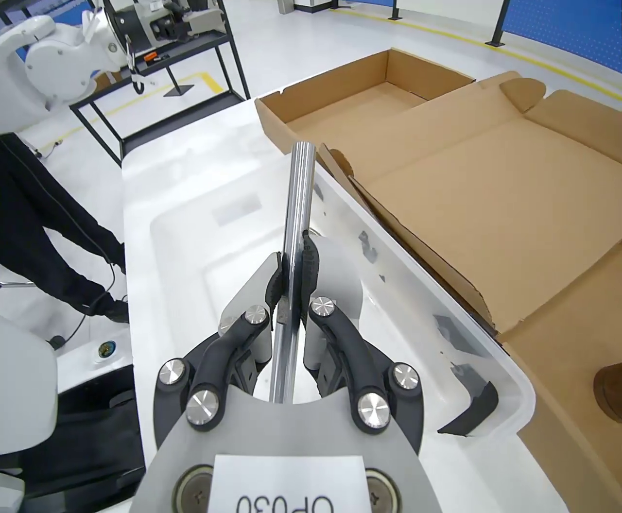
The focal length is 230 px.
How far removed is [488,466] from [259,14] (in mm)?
5229

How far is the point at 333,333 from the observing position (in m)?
0.082

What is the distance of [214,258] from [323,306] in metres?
0.280

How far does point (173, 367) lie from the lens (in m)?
0.074

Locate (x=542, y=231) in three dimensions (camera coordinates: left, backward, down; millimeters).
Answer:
(-240, -216, -31)

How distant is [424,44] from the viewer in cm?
206.9

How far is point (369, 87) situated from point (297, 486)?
0.644 m

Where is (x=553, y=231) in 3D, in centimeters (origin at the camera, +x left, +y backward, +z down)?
(-25.1, -21.3, -3.1)

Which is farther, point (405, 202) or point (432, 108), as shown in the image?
point (432, 108)

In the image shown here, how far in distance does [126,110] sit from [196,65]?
0.984 m

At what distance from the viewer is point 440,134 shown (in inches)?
12.48

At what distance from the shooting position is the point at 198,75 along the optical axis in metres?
2.448

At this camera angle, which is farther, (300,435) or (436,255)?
(436,255)

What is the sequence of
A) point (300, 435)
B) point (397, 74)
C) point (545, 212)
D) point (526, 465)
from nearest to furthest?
point (300, 435)
point (526, 465)
point (545, 212)
point (397, 74)

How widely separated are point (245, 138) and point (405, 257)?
42.6cm

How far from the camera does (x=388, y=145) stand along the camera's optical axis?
1.027 feet

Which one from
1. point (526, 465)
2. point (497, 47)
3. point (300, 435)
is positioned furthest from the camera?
point (497, 47)

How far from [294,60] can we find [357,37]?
78.2 cm

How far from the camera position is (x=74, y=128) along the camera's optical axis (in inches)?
97.82

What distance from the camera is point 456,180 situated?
27.5 cm

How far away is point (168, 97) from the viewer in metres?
2.302

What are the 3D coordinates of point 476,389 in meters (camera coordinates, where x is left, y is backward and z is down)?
(-0.135, -0.174, 0.097)
